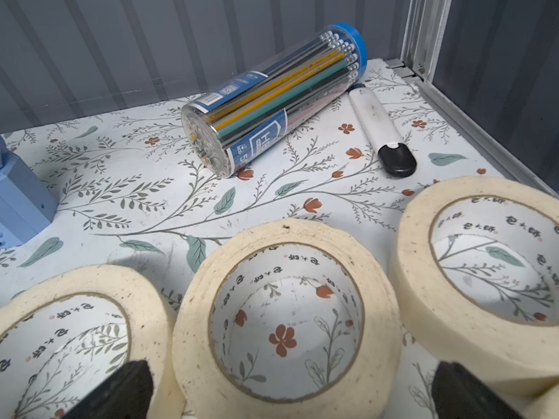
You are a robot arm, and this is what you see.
What's the range from the camera to point x=397, y=70?
A) 45 cm
B) 80 cm
C) 143 cm
Answer: A
From where the camera is, is point x=462, y=98 the more distant one compared to point x=64, y=288?
A) No
B) Yes
Answer: B
Okay, point x=186, y=9 versus point x=344, y=268: which one's closer to the camera?
A) point x=186, y=9
B) point x=344, y=268
Answer: B
Checking: how far is point x=493, y=95 from my camera right now?
A) 73 cm
B) 34 cm
Answer: B
